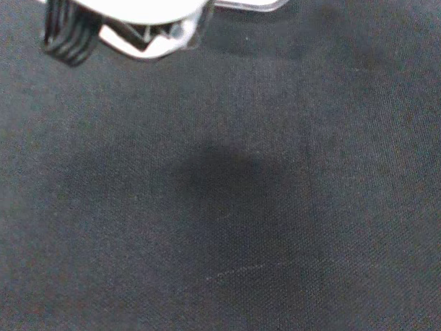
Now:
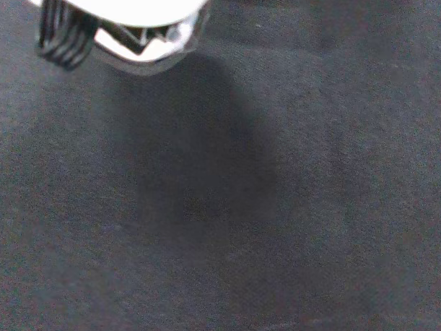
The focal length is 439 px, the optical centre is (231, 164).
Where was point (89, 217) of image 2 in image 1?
[115, 190]
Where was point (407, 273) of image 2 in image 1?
[353, 231]
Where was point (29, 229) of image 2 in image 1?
[71, 198]
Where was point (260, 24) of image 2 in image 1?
[248, 37]
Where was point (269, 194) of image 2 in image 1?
[250, 172]
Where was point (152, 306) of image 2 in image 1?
[162, 253]
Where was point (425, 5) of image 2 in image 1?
[386, 17]
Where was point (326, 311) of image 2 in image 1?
[290, 258]
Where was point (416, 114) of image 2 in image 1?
[370, 109]
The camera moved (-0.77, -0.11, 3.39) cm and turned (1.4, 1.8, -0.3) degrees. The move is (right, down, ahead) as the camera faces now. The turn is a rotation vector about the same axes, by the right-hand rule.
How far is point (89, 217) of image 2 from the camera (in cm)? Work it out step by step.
Same point in image 1: (115, 190)
Lens distortion: small
With the camera's turn undone = (115, 190) rotated by (-1.4, -1.8, 0.3) degrees = (100, 200)
Shift in y = 200 - 217 = -17 px
Pixels from centre = 200 - 164 = 36 px
Depth = (focal length * move down - pixels from centre * move ahead) / shift = (439 * (-0.11) - 36 * 3.39) / (-17) = (-48.29 - 122.04) / (-17) = -170.33 / (-17) = 10.0 cm
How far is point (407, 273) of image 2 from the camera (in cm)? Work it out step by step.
Same point in image 1: (353, 231)
Lens distortion: small
With the camera's turn undone = (353, 231) rotated by (-1.4, -1.8, 0.3) degrees = (338, 242)
Shift in x = 338 - 407 = -69 px
Pixels from centre = 338 - 231 = 107 px
Depth = (focal length * move right - pixels from centre * move ahead) / shift = (439 * (-0.77) - 107 * 3.39) / (-69) = (-338.03 - 362.73) / (-69) = -700.76 / (-69) = 10.2 cm
